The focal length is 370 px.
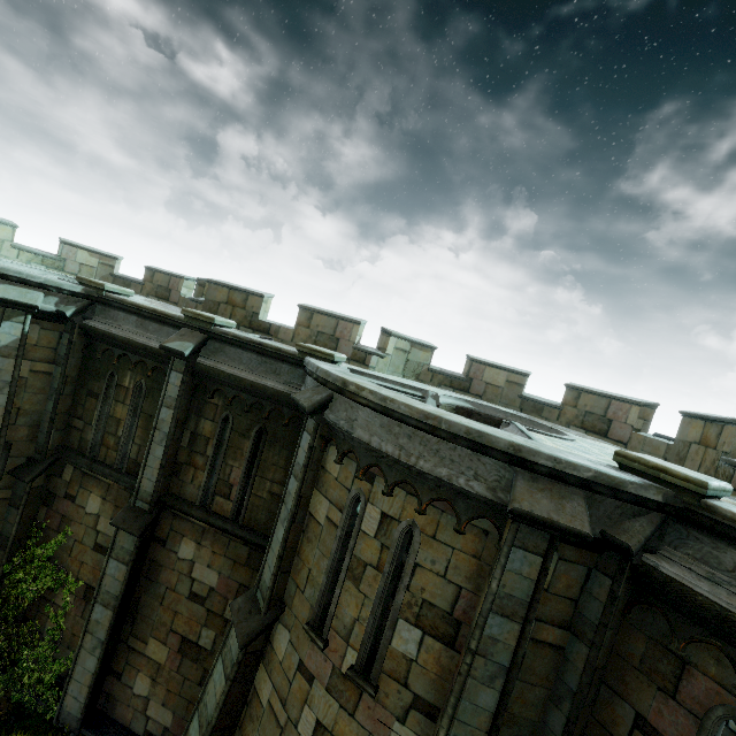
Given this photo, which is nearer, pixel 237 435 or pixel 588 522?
pixel 588 522

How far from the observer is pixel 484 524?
16.5 ft

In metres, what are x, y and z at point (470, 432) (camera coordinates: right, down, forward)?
(1.33, 0.84, 4.75)

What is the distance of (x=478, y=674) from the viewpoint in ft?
15.4

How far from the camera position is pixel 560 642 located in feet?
15.9

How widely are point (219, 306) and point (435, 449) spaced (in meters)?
10.9

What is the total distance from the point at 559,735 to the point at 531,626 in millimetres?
1549

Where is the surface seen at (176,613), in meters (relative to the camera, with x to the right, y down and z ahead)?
(-4.77, 6.11, 9.16)

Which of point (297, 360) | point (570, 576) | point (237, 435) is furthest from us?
point (237, 435)

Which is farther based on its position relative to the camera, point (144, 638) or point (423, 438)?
point (144, 638)

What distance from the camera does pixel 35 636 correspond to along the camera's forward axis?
9.77m

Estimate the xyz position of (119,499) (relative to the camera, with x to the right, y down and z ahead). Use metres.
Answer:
(-6.64, 3.51, 9.81)

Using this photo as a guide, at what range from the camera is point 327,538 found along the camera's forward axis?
20.9 feet

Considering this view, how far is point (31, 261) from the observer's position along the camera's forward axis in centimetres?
1570

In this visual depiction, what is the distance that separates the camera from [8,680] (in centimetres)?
936

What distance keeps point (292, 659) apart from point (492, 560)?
4.15 metres

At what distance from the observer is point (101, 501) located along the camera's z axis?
9.91 metres

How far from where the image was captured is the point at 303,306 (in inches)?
491

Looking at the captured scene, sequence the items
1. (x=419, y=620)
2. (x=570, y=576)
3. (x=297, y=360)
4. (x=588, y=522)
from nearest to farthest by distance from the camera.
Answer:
1. (x=588, y=522)
2. (x=570, y=576)
3. (x=419, y=620)
4. (x=297, y=360)

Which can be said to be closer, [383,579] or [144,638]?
[383,579]

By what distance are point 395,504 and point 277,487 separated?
4.26 m

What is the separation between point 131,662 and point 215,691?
4077 millimetres

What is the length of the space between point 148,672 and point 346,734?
6.58m
